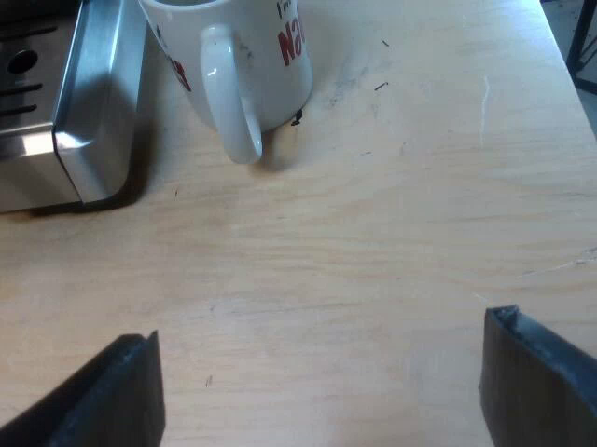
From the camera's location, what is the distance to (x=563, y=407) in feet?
0.27

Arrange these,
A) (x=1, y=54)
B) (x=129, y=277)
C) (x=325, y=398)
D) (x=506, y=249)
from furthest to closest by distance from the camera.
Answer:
(x=1, y=54) > (x=129, y=277) > (x=506, y=249) > (x=325, y=398)

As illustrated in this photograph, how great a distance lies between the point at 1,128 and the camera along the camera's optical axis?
0.31 meters

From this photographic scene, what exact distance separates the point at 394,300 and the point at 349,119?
0.402 ft

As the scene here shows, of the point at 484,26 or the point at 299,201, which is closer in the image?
the point at 299,201

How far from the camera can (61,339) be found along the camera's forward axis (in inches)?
12.02

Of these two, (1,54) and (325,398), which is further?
(1,54)

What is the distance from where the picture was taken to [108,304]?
12.25 inches

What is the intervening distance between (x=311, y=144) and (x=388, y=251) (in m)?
0.09

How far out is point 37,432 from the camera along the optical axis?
72 millimetres

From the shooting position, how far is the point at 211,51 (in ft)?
0.90

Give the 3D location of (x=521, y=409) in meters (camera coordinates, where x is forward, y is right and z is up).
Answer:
(0.095, 0.035, -0.029)

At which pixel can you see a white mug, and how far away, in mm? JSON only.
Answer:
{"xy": [238, 65], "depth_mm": 301}

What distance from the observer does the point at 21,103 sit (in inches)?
12.45

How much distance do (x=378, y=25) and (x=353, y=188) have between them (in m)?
0.13

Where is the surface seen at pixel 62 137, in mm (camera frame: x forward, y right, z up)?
(302, -128, 51)

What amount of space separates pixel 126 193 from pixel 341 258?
14.1 centimetres

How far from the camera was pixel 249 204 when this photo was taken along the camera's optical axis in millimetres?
329
